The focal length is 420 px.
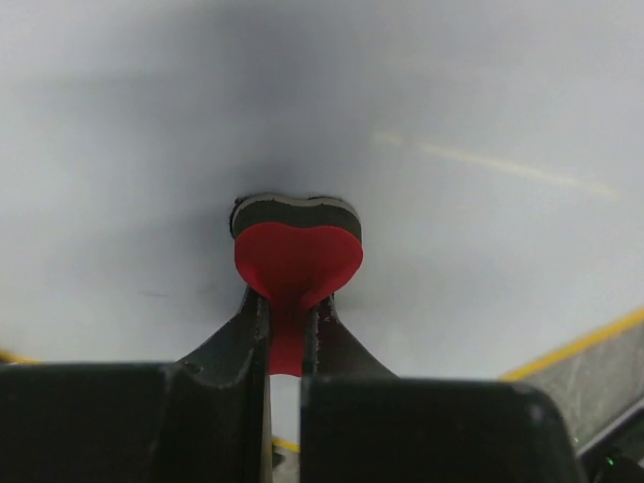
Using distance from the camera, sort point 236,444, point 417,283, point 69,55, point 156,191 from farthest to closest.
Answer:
1. point 417,283
2. point 156,191
3. point 69,55
4. point 236,444

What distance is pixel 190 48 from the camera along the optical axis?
0.101 m

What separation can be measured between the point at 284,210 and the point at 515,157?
0.071m

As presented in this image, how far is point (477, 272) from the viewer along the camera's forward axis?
15.3cm

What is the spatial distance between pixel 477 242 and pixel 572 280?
0.048 metres

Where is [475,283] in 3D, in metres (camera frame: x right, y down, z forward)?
(0.057, 0.016, 0.157)

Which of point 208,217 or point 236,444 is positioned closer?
point 236,444

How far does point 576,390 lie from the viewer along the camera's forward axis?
449 mm

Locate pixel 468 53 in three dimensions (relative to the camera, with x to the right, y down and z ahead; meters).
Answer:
(0.037, -0.047, 0.106)

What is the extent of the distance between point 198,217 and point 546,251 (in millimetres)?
120

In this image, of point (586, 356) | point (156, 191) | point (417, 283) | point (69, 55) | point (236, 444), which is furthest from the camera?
point (586, 356)

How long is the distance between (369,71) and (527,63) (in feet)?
0.134

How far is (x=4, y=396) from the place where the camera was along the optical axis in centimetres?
3.3

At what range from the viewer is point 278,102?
0.362 ft

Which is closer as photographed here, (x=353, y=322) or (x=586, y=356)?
(x=353, y=322)

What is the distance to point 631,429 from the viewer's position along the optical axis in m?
0.508

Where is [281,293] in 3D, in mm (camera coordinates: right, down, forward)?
(-11, 15, 119)

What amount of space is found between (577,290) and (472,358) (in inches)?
1.97

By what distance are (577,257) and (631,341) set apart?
1.416 ft

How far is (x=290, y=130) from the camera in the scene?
0.378ft

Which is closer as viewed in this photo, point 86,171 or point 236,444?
point 236,444

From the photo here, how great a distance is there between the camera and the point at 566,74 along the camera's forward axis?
11.1cm

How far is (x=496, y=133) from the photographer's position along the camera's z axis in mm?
121
